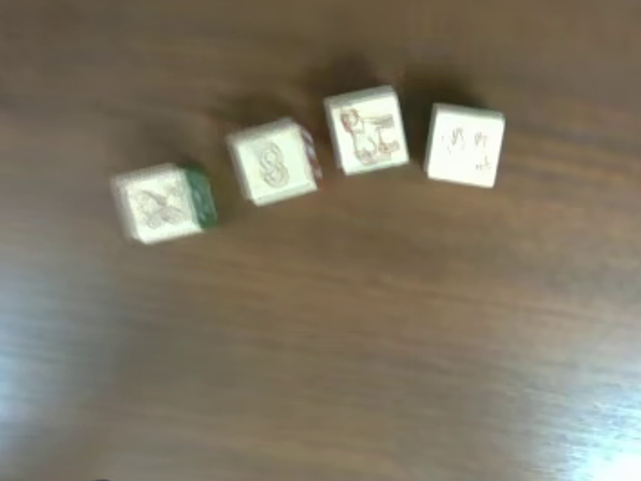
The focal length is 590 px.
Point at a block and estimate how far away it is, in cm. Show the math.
Location: (364, 118)
Edges: (359, 93), (375, 169)
Apparent size = √((375 - 359)² + (169 - 93)²) = 78 px
Actual size ≈ 3.4 cm
Distance from the camera = focal length × actual size / apparent size = 590 × 3.4 / 78 = 25.7 cm
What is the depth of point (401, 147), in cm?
26.2
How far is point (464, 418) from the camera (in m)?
0.320
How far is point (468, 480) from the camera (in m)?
0.327
